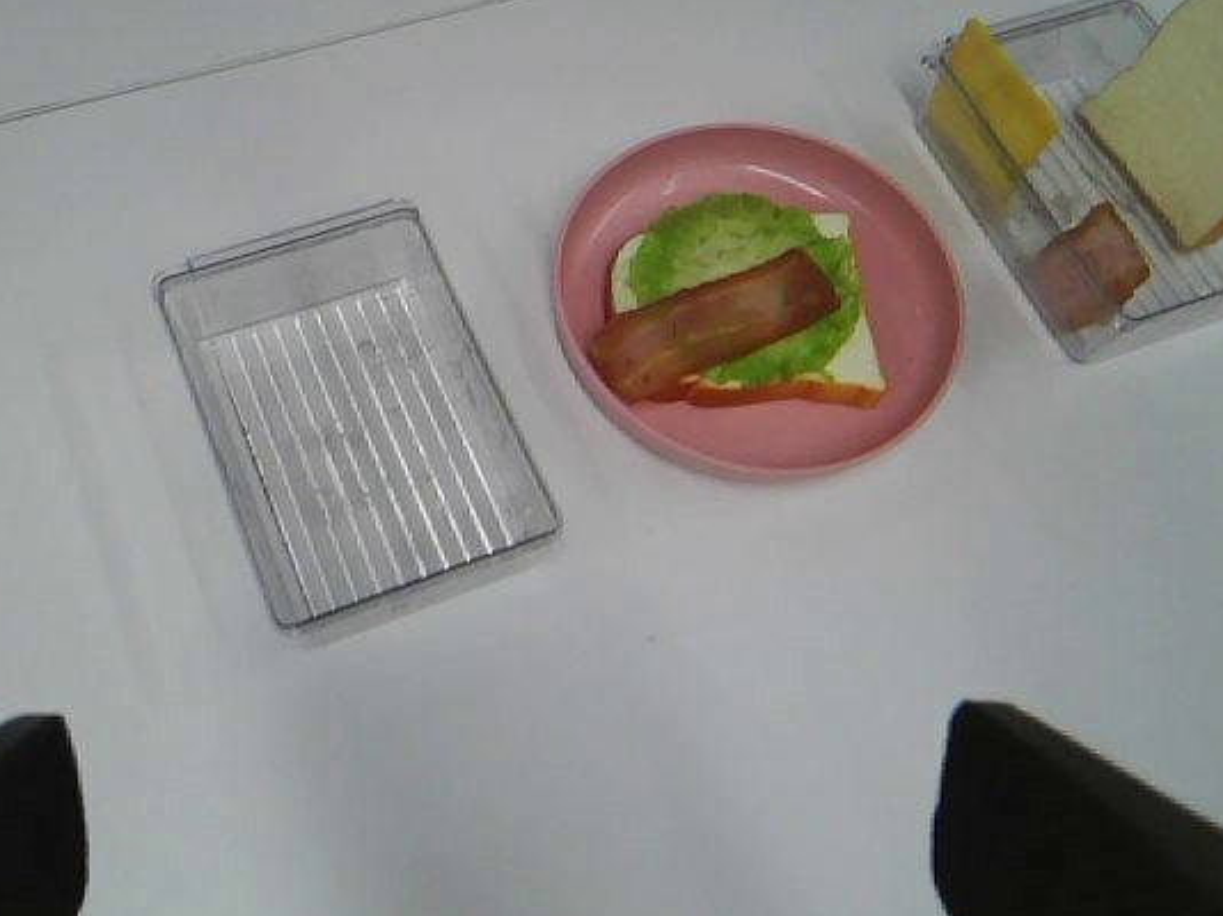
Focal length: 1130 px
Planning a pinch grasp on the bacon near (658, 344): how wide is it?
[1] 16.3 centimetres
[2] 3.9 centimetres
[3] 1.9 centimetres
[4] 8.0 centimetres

[2]

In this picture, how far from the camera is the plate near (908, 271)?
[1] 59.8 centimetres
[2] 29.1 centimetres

[1]

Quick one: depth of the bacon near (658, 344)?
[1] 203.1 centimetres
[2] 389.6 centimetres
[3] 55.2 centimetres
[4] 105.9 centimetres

[3]

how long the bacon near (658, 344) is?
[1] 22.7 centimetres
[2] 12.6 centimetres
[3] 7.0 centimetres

[2]

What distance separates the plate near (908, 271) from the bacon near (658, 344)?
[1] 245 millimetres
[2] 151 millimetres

[2]

